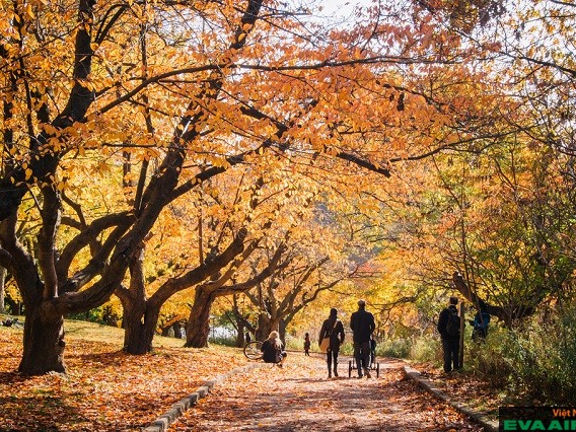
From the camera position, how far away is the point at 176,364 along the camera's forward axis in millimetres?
16664

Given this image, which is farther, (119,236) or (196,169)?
(196,169)

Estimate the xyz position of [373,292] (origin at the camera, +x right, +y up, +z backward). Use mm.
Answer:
(5164, -4613, -38156)

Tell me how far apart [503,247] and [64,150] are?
10580 millimetres

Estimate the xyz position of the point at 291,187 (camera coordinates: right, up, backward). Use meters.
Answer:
(0.08, 0.64, -14.05)

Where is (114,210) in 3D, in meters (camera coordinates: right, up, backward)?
(-5.46, 0.18, -20.01)

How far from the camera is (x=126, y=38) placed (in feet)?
42.7

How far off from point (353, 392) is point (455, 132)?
6113mm

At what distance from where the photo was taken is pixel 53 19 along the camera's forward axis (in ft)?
33.4

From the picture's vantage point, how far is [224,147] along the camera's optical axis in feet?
41.7

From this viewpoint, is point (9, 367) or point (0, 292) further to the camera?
point (0, 292)

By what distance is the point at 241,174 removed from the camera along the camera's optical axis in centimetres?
1722

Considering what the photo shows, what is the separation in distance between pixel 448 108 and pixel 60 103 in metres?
9.10

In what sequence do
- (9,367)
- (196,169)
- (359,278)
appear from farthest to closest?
(359,278) > (196,169) > (9,367)

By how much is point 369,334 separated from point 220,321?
183ft

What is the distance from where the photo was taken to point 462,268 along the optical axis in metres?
17.7

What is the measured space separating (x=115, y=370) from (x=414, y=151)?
840cm

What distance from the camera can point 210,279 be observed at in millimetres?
24807

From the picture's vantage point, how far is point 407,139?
473 inches

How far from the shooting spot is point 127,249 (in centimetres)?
1087

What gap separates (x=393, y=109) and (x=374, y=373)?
41.2 feet

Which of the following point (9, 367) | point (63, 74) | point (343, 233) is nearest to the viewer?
point (63, 74)
